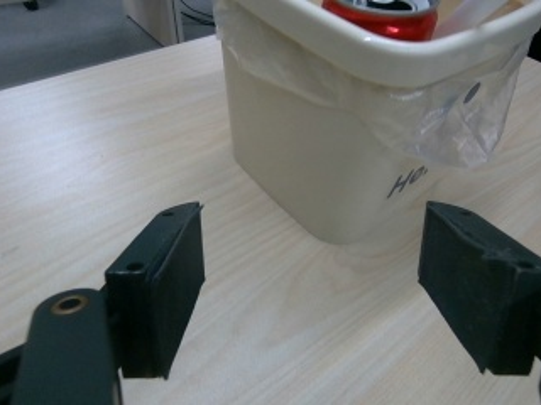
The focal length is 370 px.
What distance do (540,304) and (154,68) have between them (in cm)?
41.9

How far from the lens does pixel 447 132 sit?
0.631 ft

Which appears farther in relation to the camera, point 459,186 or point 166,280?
point 459,186

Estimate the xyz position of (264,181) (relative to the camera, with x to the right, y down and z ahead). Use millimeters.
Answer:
(-4, -16, 284)

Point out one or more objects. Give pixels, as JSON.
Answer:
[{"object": "can", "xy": [384, 16]}]

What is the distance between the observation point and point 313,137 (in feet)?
0.685

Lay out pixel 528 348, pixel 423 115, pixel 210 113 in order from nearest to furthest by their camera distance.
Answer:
pixel 528 348
pixel 423 115
pixel 210 113

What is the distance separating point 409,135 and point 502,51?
2.69 inches

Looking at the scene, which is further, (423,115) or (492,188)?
(492,188)

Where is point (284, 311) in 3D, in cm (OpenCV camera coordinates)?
(0.9, 6.7, 22.7)

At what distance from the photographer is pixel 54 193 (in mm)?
281

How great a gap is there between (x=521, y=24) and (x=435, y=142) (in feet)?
0.239

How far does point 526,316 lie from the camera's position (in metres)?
0.066

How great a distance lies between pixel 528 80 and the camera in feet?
1.426

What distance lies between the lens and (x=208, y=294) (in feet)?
0.761

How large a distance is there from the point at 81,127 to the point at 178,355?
0.230 m

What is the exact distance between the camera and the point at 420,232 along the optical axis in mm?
273

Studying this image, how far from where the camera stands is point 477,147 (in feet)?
0.665
